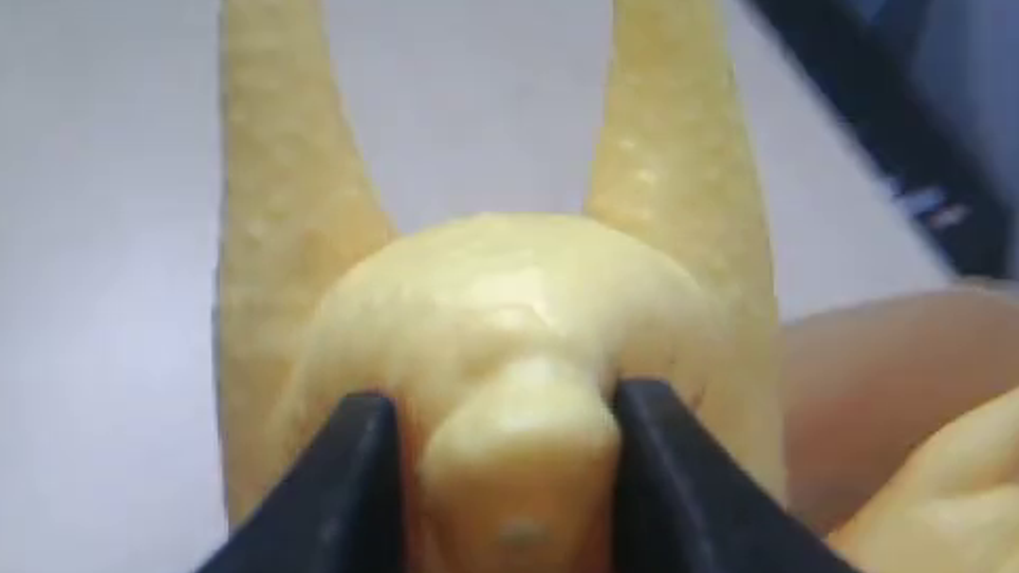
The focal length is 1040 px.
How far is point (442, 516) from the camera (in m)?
0.108
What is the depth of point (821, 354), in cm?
48.2
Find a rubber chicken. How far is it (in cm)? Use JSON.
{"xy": [502, 324], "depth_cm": 11.5}
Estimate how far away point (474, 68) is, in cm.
72.9
